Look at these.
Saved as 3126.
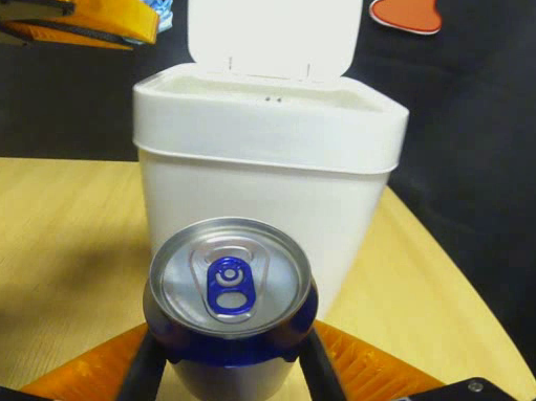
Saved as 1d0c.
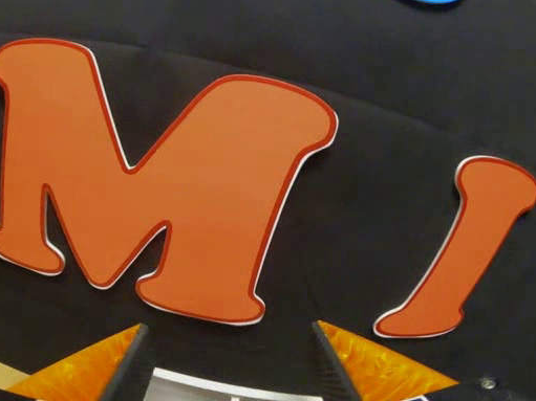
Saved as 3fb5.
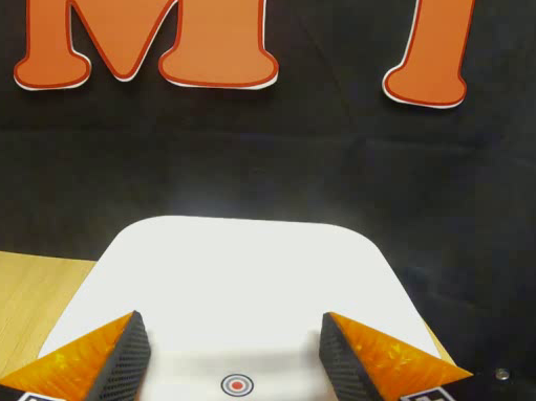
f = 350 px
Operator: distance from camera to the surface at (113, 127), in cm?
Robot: 39.0
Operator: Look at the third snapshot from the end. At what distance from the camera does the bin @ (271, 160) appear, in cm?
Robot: 20.8
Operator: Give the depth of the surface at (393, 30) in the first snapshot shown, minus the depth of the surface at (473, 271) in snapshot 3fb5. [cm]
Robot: -9.6
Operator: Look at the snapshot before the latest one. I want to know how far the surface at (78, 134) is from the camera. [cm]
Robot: 25.6
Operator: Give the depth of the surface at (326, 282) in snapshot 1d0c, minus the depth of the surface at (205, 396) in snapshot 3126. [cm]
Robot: 20.2
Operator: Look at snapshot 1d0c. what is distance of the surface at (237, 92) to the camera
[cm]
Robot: 25.8
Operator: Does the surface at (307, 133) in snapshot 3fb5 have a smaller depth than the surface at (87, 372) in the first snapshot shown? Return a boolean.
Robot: false
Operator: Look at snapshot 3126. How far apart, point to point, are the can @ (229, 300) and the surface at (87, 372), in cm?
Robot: 6.1
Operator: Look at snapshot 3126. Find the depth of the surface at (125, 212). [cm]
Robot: 50.7
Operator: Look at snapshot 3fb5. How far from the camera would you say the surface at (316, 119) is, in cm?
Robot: 43.3
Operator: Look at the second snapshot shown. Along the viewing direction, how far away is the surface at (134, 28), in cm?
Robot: 23.4
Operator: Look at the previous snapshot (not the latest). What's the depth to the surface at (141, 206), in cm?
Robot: 28.2
